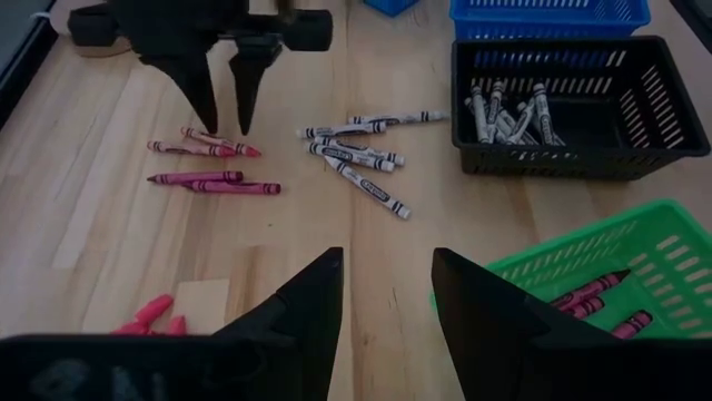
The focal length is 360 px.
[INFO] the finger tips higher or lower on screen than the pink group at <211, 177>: lower
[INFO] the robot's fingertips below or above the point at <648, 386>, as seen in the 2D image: above
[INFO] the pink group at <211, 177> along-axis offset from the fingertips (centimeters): 20.6
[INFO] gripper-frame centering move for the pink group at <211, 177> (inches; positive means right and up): -5.5, -1.2
